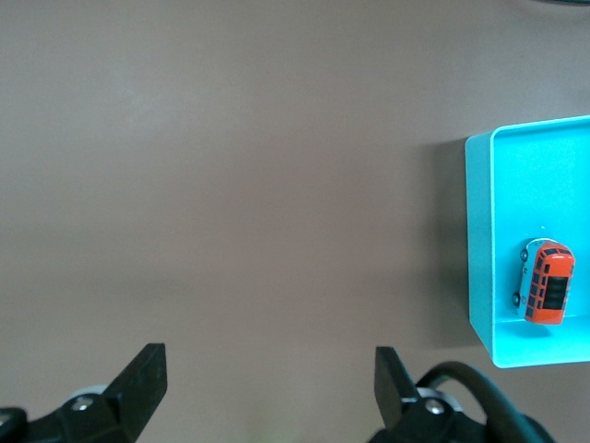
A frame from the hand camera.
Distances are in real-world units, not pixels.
Between the spot at (52, 423) and the spot at (564, 189), the distance is 63.7 cm.
Of the spot at (52, 423) and the spot at (564, 189), the one sitting further away is the spot at (564, 189).
The range from the camera to the spot at (278, 29) is 49.9 cm.
The spot at (210, 283) lies at roughly 58.5 cm from the camera.
Of the pair the spot at (96, 161) and the spot at (132, 371), the one farther out is the spot at (96, 161).
The estimated depth of the spot at (330, 272) from the camera is 57.0 cm.
